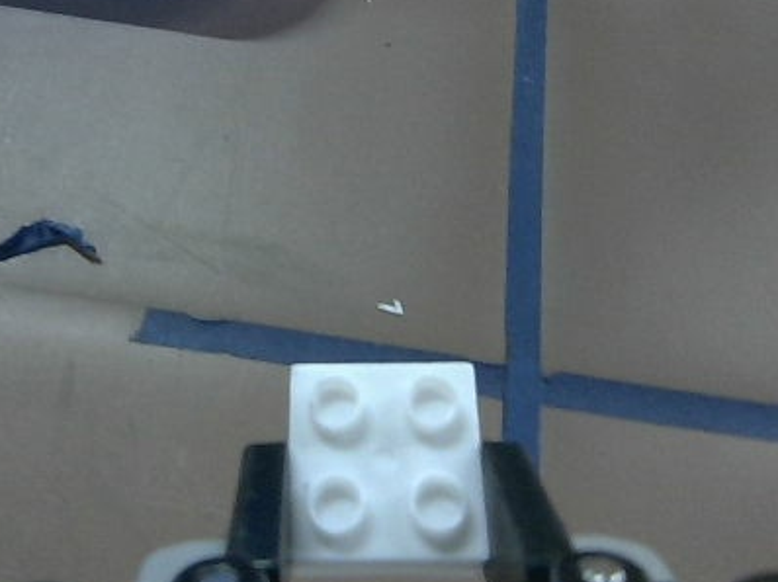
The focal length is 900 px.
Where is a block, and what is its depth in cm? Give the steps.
Position in the image: (384, 475)
Edge pixels: (388, 364), (388, 567)
Apparent size = 567 - 364 = 203 px
Physical size ≈ 3.2 cm
Depth = focal length × physical size / apparent size = 900 × 3.2 / 203 = 14.2 cm
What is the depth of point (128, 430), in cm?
23.2
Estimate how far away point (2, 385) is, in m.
0.24
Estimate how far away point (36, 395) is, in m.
0.24
